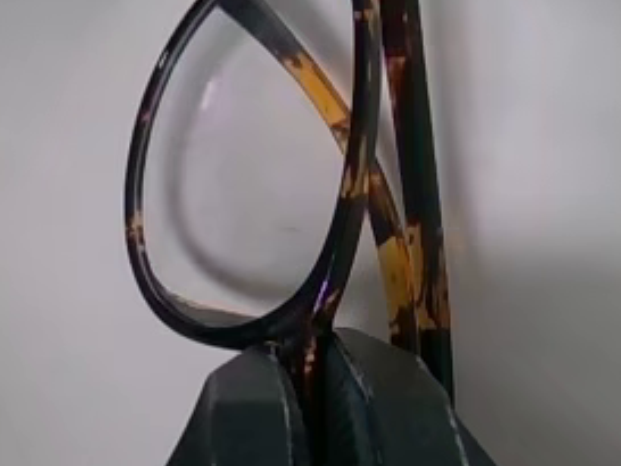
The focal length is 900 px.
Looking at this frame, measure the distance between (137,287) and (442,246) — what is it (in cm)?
4.9

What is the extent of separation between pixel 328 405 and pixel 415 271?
0.031m

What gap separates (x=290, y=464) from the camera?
0.070m

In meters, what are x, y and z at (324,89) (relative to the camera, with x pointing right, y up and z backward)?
(0.002, 0.020, -0.127)

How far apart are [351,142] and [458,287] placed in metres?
0.025

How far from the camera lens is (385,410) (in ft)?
0.248

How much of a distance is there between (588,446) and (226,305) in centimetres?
5.2

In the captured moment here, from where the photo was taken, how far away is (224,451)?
71mm

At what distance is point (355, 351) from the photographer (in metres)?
0.088

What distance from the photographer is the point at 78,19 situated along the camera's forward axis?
156 mm

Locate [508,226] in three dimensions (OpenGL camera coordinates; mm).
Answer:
(25, 1, -118)

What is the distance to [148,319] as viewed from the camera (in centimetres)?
13.6

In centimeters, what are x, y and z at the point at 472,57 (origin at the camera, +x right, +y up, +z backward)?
(2.1, 2.3, -12.5)

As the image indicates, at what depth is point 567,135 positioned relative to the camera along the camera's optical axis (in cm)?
11.8

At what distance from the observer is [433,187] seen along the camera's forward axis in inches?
4.60

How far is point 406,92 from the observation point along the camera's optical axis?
0.390ft

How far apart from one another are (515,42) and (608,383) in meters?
0.046

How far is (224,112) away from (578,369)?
0.064m
